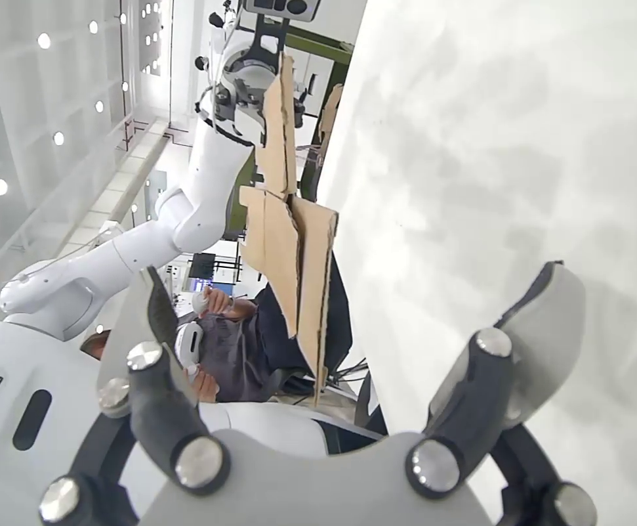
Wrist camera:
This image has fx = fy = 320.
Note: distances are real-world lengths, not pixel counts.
point-to-point distance the spot at pixel (160, 32)–the spot at pixel (544, 293):
798.0 centimetres
camera depth of the spot at pixel (220, 353):
103.7 centimetres
the spot at pixel (323, 130) observed depth:
106.0 centimetres
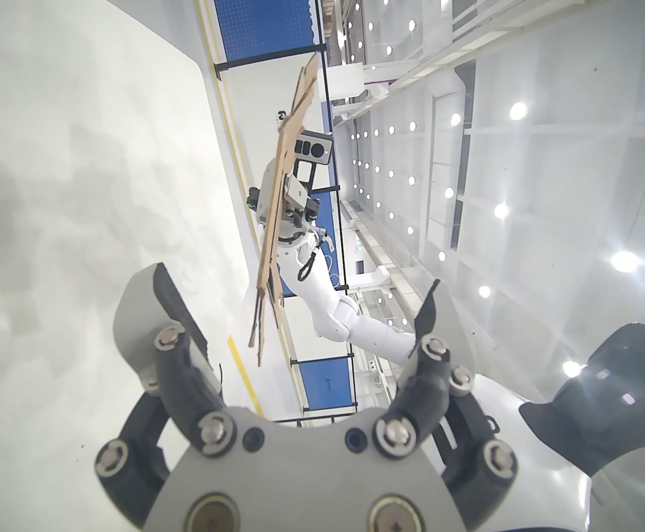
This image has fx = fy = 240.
point-to-point distance the spot at pixel (517, 279)–the spot at pixel (430, 72):
373.3 centimetres
camera depth of the spot at pixel (524, 357):
363.2 centimetres
the spot at pixel (58, 288) observed depth:
19.6 centimetres
